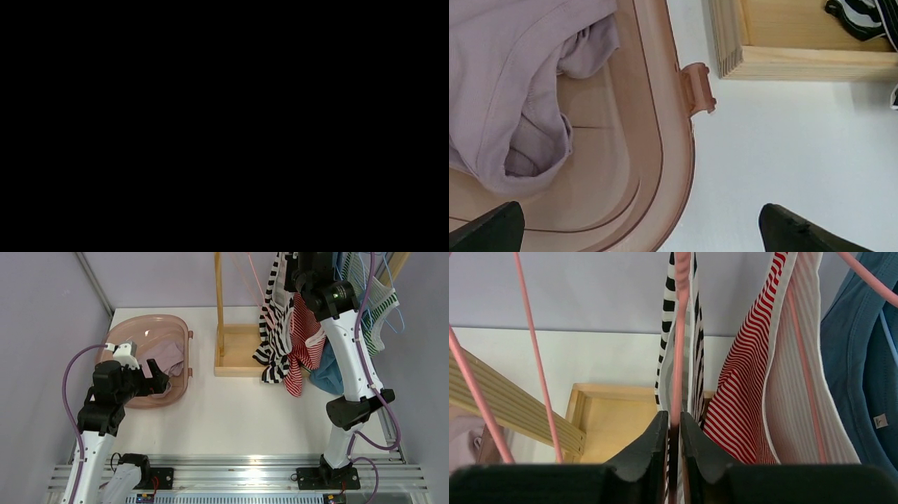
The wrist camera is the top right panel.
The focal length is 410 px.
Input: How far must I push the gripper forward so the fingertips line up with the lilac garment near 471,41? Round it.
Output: 7 inches
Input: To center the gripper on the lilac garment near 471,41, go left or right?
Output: left
